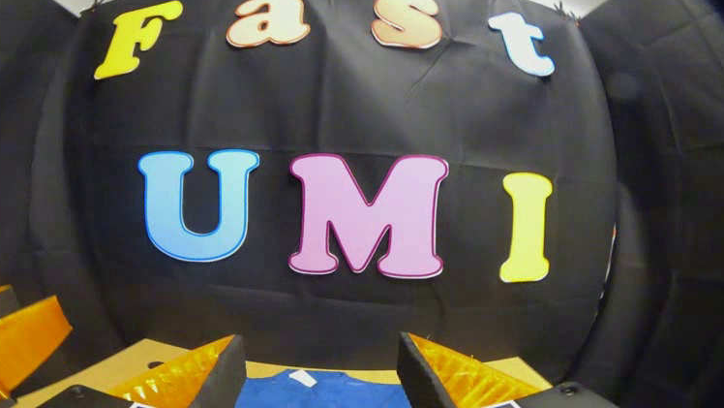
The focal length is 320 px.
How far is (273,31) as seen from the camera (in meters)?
0.750

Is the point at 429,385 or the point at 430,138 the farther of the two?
the point at 430,138

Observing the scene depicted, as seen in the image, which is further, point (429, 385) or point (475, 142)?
point (475, 142)

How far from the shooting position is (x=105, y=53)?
27.24 inches

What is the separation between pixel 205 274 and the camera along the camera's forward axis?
710 mm

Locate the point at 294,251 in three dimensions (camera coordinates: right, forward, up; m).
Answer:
(-0.158, 0.716, -0.129)

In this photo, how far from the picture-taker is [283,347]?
0.734 meters

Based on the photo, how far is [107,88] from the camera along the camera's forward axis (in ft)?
2.250

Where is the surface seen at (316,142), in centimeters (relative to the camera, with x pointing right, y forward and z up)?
(-10.8, 72.4, 16.7)

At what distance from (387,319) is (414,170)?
41.9cm

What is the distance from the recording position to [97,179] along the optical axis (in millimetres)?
676

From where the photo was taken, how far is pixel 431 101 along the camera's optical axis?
0.746 m

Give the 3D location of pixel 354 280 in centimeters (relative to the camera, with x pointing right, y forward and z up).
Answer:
(-1.4, 72.0, -20.7)

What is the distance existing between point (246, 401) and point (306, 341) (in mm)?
258

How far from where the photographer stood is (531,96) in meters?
0.767

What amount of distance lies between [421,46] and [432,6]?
0.223m

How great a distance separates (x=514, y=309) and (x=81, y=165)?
1384mm

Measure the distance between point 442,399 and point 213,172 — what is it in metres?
0.763

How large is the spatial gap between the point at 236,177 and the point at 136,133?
1.192 feet

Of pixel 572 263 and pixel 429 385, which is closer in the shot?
pixel 429 385

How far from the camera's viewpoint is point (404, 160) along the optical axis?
72.1cm
